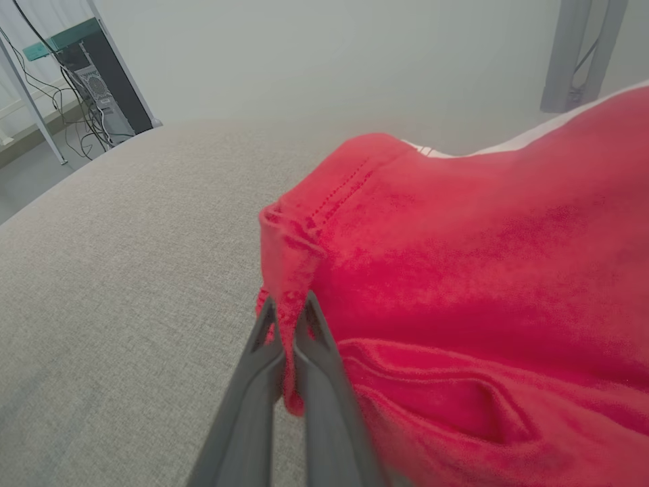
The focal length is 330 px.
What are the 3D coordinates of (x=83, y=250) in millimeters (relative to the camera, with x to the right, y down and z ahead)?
(-221, 6, 282)

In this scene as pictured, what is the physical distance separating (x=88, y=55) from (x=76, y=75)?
8.3cm

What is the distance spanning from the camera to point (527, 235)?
0.119m

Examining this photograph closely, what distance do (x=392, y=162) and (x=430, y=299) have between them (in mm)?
62

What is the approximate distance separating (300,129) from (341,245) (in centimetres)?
29.5

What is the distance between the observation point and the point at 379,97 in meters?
0.641

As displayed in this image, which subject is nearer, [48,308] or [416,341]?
[416,341]

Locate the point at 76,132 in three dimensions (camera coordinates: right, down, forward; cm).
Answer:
(-119.6, -53.9, 151.1)

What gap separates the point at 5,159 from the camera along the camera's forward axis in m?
1.592

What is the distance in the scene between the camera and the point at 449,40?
538mm

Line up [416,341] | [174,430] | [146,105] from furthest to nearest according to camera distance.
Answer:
[146,105]
[174,430]
[416,341]

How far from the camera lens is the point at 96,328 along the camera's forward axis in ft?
0.658

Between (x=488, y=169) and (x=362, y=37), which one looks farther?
(x=362, y=37)

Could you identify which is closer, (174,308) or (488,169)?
(488,169)

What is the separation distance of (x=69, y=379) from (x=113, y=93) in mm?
1414

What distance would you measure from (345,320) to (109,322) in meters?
0.176

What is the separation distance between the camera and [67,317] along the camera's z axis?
21.7 cm

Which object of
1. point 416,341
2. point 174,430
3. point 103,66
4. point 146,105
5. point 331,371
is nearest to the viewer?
point 331,371

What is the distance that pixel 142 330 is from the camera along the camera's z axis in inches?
7.44

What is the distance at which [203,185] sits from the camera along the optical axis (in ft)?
1.067

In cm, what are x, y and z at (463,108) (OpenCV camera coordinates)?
(22.4, -21.9, 58.9)

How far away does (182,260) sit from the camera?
0.234m

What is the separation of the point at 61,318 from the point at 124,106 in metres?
1.355
